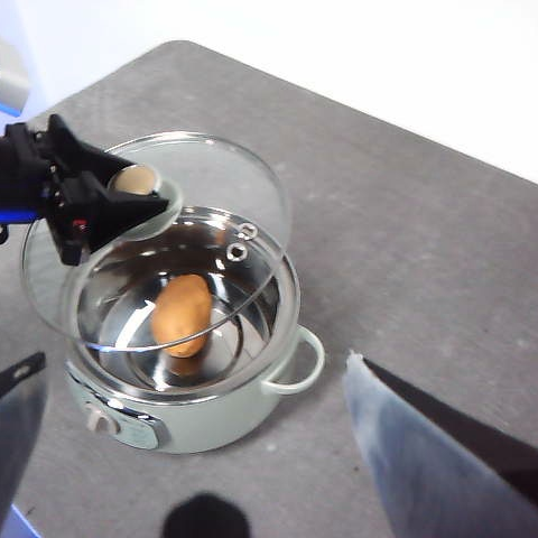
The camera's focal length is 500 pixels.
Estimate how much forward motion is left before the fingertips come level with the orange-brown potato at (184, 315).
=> Roughly 34.7 cm.
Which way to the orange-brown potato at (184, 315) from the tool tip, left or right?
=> Left.
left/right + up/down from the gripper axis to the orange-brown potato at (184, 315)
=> Left by 1.3 cm and down by 16.0 cm.
